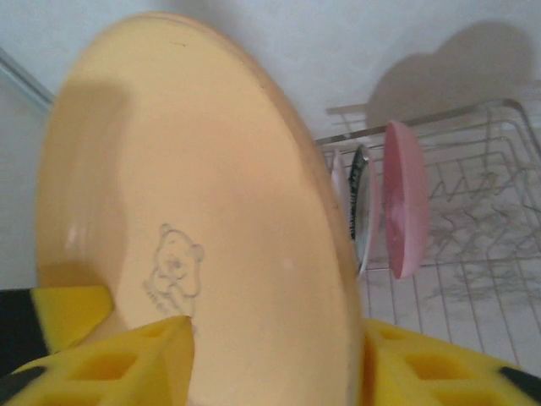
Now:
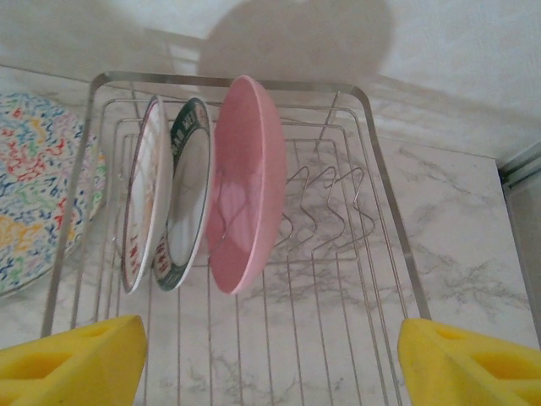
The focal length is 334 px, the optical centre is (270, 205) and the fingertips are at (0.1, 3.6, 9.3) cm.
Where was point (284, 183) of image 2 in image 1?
[429, 196]
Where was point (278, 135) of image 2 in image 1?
[418, 161]
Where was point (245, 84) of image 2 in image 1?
[393, 126]
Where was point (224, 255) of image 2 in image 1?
[397, 255]
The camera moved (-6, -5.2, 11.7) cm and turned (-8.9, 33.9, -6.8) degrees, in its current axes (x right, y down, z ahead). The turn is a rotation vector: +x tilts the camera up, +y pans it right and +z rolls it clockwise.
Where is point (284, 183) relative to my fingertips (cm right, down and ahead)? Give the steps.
Match in image 1: (429, 196)
Lens distortion: small
Corrected for the turn = (429, 196) rotated by (8.9, -33.9, 6.8) degrees = (224, 151)
Parallax in x = 224 - 284 = -60 px
Pixels from centre = 224 - 270 = -46 px
Depth = (focal length * move right - pixels from centre * move ahead) / parallax = (334 * (-6) - (-46) * 11.7) / (-60) = (-2004 - (-538.2)) / (-60) = -1465.8 / (-60) = 24.4 cm
Right of the camera = (x - centre x) * depth / focal length = (284 - 270) * 24.4 / 334 = 1.0 cm
Down from the camera = (y - centre y) * depth / focal length = (183 - 205) * 24.4 / 334 = -1.6 cm
From the fingertips = (right, down, depth) - fingertips = (1.0, -1.6, 24.4) - (0.1, 3.6, 9.3) = (0.9, -5.2, 15.1) cm
If I closed now, would that point be between the fingertips? no
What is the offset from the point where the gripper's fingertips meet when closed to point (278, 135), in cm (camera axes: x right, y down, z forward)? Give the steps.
Match in image 1: (418, 161)
Lens distortion: small
Corrected for the turn = (418, 161) rotated by (8.9, -33.9, 6.8) degrees = (219, 116)
Parallax in x = 219 - 278 = -59 px
Pixels from centre = 219 - 270 = -51 px
Depth = (focal length * move right - pixels from centre * move ahead) / parallax = (334 * (-6) - (-51) * 11.7) / (-59) = (-2004 - (-596.7)) / (-59) = -1407.3 / (-59) = 23.9 cm
Right of the camera = (x - centre x) * depth / focal length = (278 - 270) * 23.9 / 334 = 0.6 cm
Down from the camera = (y - centre y) * depth / focal length = (135 - 205) * 23.9 / 334 = -5.0 cm
From the fingertips = (right, down, depth) - fingertips = (0.6, -5.0, 23.9) - (0.1, 3.6, 9.3) = (0.5, -8.6, 14.6) cm
If I closed now, would that point be between the fingertips? no
